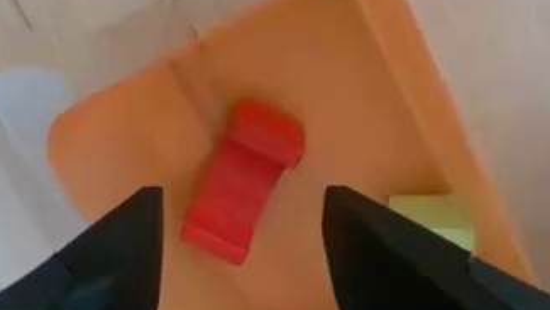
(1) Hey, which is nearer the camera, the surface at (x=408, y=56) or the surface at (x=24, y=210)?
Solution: The surface at (x=408, y=56).
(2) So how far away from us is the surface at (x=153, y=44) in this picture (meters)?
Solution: About 0.237 m.
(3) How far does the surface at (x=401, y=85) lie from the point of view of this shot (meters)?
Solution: About 0.239 m.
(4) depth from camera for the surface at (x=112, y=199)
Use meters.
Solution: About 0.225 m.
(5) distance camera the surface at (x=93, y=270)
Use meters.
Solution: About 0.067 m.
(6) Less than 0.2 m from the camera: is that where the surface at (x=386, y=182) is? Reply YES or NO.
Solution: NO.
